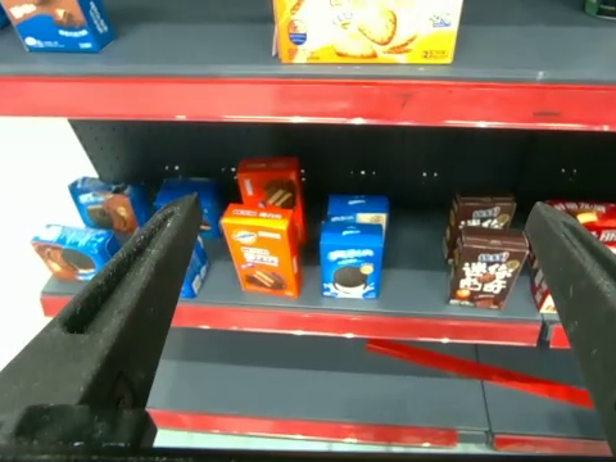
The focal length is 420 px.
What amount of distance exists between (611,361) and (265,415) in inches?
39.11

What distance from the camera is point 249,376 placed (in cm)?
104.6

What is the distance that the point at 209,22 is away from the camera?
520 millimetres

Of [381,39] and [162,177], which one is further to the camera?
[162,177]

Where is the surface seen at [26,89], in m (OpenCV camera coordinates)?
(-0.288, -0.145, 0.456)

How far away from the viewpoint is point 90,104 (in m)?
0.452

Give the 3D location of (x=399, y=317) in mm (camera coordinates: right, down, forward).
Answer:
(149, 142, 692)

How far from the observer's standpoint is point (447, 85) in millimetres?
389

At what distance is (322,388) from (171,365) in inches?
15.06

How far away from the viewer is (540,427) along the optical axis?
92.4 centimetres

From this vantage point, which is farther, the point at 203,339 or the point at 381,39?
the point at 203,339

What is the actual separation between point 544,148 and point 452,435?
642 mm

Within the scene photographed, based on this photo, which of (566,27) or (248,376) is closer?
(566,27)

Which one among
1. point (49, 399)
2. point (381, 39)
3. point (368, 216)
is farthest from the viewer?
point (368, 216)

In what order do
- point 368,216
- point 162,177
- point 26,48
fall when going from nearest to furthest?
1. point 26,48
2. point 368,216
3. point 162,177

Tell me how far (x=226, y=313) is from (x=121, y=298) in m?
0.661

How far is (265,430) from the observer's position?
1.006 m

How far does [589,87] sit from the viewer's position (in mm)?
376

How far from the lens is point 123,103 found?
0.444 m

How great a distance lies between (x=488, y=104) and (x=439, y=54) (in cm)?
6.6

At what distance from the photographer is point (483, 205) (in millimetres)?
660

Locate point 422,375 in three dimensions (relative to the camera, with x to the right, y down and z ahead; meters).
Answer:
(0.276, 0.348, 1.014)

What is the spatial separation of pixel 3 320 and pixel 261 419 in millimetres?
741
